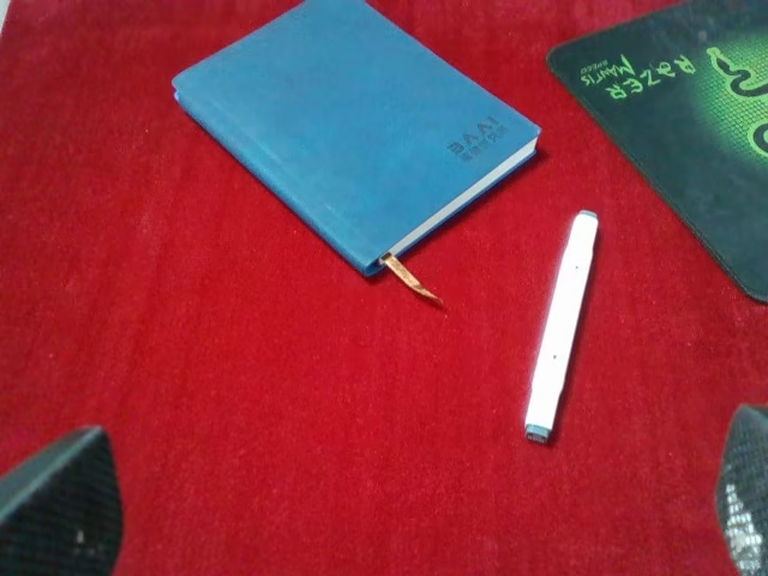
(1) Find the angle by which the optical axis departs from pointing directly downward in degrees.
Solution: ~33°
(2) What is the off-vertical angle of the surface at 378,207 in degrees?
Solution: ~90°
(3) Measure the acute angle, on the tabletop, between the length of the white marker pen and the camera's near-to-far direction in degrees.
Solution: ~19°
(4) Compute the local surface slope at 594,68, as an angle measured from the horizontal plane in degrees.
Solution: ~1°
